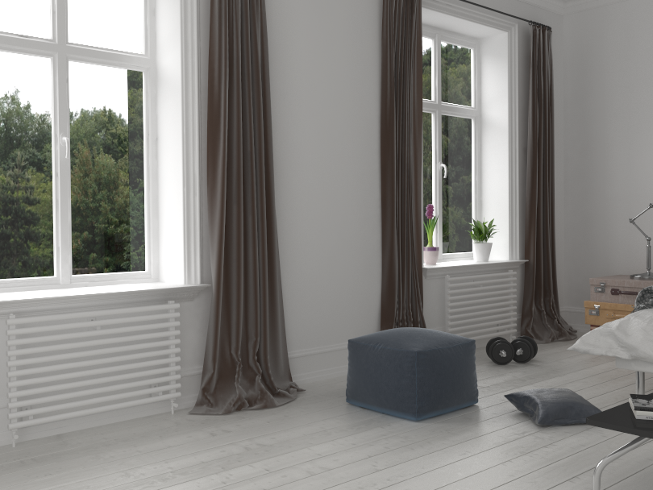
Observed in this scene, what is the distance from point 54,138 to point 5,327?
107cm

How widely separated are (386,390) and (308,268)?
1.13 meters

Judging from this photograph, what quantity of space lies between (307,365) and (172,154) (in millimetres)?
1574

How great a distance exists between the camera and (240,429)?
3532 millimetres

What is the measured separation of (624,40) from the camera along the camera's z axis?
6143 mm

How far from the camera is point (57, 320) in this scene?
339 centimetres

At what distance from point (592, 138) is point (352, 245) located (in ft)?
9.39

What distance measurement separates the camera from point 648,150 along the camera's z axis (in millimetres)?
6020

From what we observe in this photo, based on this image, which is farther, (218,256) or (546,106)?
(546,106)

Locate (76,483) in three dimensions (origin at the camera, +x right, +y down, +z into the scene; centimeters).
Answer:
(-98, 94, 282)

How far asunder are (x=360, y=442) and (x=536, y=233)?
341 centimetres

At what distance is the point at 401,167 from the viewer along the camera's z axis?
506cm

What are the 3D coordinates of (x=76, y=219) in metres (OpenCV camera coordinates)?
(-1.37, -0.14, 3.90)

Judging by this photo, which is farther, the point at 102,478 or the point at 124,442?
the point at 124,442

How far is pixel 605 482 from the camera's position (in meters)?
2.79

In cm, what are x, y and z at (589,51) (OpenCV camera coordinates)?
(235, -173, 638)

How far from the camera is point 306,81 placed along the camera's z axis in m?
4.52

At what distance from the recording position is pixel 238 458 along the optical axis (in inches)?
122

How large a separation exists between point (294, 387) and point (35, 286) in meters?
1.56

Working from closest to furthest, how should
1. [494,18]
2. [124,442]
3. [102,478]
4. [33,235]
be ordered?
[102,478], [124,442], [33,235], [494,18]

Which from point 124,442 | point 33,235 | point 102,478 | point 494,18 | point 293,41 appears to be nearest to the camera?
point 102,478

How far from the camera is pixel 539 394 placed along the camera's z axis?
370cm

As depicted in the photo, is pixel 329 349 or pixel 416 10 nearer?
pixel 329 349
